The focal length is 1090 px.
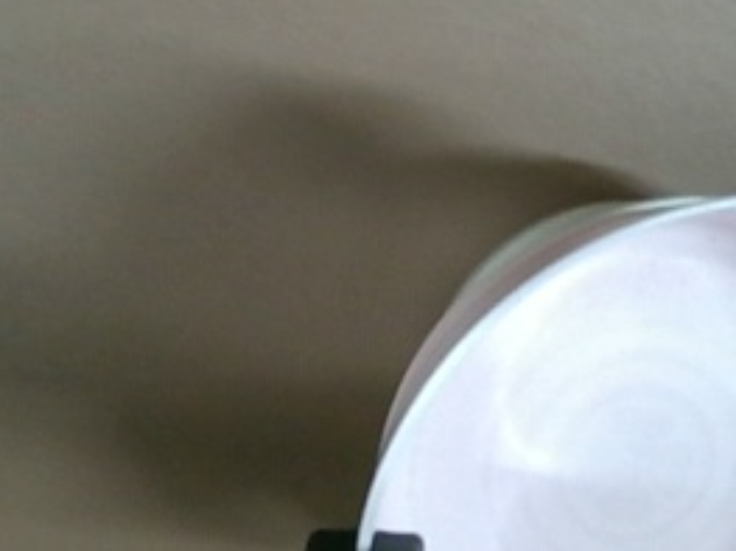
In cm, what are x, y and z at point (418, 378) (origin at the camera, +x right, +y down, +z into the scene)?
(0.9, 1.7, 18.3)

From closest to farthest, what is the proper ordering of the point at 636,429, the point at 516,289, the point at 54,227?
the point at 516,289
the point at 636,429
the point at 54,227

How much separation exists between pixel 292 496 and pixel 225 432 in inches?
0.96

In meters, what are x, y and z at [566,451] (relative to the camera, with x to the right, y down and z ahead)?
(0.041, 0.036, 0.224)

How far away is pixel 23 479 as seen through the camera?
26.3cm

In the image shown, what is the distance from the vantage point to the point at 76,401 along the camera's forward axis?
25.9 centimetres

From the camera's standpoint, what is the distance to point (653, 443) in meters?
0.23

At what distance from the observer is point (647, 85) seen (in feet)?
0.85

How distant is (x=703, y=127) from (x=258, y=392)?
0.417ft

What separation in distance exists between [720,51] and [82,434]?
0.587 feet

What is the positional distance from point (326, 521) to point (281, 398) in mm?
36

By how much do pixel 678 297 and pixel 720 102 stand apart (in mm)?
70

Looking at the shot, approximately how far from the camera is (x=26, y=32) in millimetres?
236

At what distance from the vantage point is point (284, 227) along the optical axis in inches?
10.06

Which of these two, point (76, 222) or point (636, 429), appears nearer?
point (636, 429)

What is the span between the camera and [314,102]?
24.8 centimetres

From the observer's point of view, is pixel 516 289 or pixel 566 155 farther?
pixel 566 155

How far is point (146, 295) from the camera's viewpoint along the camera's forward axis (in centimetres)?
25.5

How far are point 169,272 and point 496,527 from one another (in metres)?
0.09

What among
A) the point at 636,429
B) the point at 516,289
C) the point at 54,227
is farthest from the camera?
the point at 54,227

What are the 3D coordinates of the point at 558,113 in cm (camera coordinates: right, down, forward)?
(4.6, -3.9, 25.7)

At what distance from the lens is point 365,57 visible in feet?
0.81
